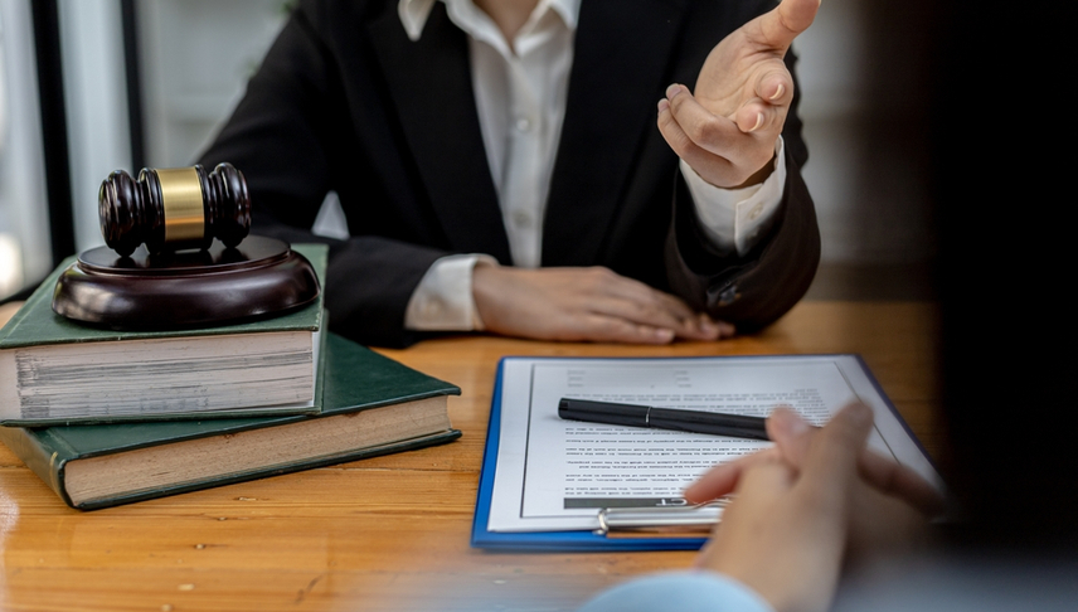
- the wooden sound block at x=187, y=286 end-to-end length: 14.1 cm.
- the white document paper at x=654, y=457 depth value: 65.3 cm.
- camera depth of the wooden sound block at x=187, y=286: 64.8 cm.
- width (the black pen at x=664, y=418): 1.1 cm.
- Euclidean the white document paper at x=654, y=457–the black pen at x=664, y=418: 4.7 cm.
